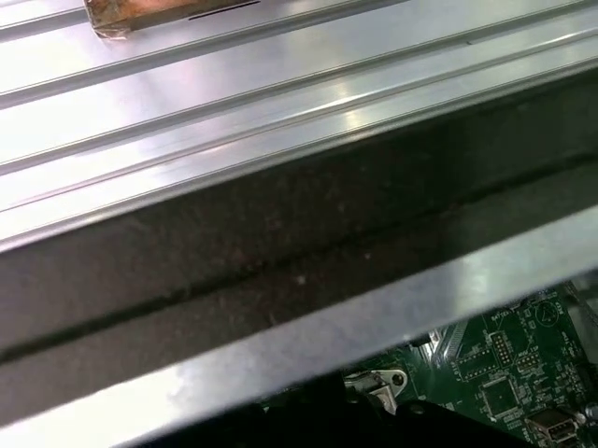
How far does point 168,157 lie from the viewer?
0.208m

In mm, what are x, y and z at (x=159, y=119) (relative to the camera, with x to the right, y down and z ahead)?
(-80, -63, 211)

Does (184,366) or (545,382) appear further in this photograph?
(545,382)

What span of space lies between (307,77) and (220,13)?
65 millimetres

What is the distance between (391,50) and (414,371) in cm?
18.4

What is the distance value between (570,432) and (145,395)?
20.5 cm

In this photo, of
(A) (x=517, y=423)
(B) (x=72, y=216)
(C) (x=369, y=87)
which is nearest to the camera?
(A) (x=517, y=423)

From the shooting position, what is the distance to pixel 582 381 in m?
0.182

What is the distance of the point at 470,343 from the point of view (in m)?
0.181

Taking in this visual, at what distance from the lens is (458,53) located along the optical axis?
0.227 metres

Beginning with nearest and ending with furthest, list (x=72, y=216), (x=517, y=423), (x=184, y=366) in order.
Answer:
(x=184, y=366)
(x=517, y=423)
(x=72, y=216)

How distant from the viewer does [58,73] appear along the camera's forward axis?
8.24 inches

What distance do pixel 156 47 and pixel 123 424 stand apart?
0.750ft

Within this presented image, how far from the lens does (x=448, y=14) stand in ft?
0.754

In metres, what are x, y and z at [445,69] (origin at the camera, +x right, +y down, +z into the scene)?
(0.090, -0.098, 0.225)

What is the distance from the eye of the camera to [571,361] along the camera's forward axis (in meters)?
0.184

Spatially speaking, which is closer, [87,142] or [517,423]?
[517,423]

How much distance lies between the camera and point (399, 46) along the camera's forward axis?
22.6cm

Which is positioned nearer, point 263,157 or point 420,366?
point 420,366

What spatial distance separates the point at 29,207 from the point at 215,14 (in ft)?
0.503

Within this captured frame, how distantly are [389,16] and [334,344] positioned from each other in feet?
0.799

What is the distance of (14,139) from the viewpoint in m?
0.203

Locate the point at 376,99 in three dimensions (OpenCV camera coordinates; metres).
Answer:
(0.046, -0.077, 0.220)
